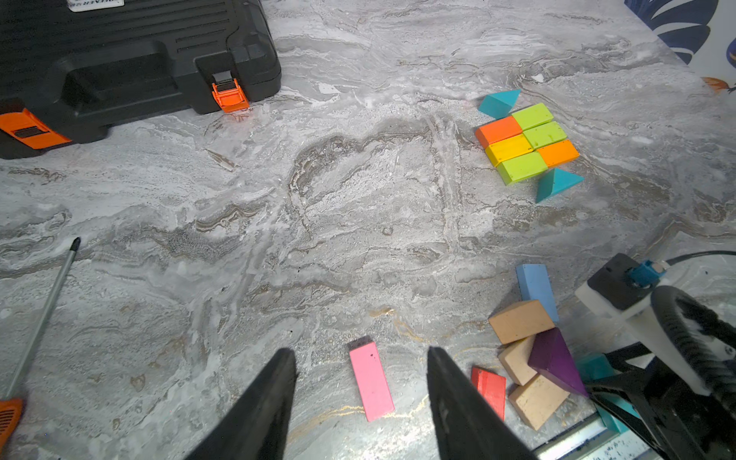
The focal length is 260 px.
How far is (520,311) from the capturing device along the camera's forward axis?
0.901ft

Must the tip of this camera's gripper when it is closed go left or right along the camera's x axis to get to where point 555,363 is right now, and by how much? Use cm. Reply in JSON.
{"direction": "right", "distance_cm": 18.3}

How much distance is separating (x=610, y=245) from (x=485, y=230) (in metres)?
0.164

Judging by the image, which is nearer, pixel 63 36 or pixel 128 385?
pixel 128 385

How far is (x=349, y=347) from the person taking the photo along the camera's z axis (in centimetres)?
28.0

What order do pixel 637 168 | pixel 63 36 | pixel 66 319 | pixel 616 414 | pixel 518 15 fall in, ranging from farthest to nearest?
pixel 518 15 > pixel 637 168 > pixel 63 36 > pixel 66 319 > pixel 616 414

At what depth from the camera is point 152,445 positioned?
24.3cm

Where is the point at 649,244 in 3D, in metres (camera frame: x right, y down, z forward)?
(0.377, 0.034, 0.338)

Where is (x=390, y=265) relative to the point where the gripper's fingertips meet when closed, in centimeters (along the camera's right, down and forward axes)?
(3.3, 0.4, 21.7)

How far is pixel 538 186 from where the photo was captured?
358 mm

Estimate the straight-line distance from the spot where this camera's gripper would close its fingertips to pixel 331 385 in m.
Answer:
0.208

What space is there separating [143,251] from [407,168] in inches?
13.49

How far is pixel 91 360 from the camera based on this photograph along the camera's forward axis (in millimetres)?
264

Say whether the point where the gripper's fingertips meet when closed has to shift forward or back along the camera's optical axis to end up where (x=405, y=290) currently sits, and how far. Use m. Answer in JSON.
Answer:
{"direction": "forward", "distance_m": 0.208}

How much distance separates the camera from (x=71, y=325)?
10.78 inches

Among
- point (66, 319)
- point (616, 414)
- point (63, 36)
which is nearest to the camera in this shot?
point (616, 414)

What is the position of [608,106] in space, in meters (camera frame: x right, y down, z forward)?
(0.402, -0.168, 0.418)

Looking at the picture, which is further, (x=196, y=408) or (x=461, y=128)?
(x=461, y=128)

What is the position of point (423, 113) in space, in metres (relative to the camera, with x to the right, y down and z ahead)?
(0.094, -0.150, 0.396)

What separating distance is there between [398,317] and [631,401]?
8.46 inches

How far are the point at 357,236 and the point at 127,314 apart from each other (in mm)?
265

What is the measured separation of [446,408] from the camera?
0.079 m

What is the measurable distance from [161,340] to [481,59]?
1.925 feet

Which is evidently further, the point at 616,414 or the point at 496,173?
the point at 496,173

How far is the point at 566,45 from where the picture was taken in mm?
463

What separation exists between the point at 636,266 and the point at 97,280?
1.784ft

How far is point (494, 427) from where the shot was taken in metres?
0.060
